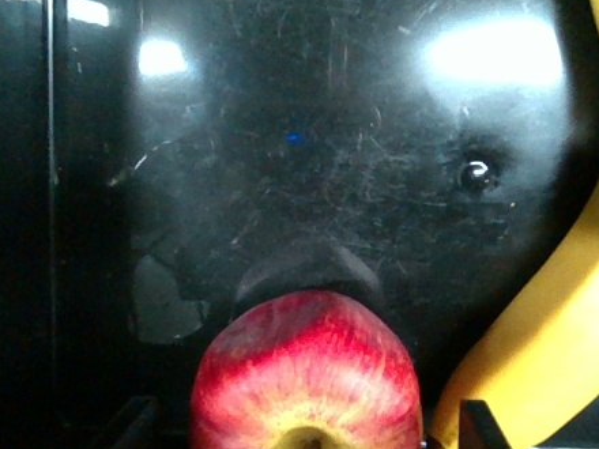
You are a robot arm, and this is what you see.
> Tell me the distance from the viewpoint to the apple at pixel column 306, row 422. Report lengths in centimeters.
Approximately 13.5 cm.
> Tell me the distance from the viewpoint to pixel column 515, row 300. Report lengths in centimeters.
Approximately 18.3 cm.
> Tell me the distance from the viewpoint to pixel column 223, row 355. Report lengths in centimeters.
Approximately 14.5 cm.
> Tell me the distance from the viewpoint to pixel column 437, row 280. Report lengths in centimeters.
Approximately 19.3 cm.
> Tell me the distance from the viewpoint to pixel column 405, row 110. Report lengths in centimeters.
Approximately 18.2 cm.
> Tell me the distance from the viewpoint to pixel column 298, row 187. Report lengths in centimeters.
Approximately 18.9 cm.
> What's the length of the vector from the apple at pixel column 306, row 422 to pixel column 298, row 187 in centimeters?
Approximately 8.4 cm.
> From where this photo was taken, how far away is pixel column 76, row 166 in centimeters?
Approximately 19.0 cm.
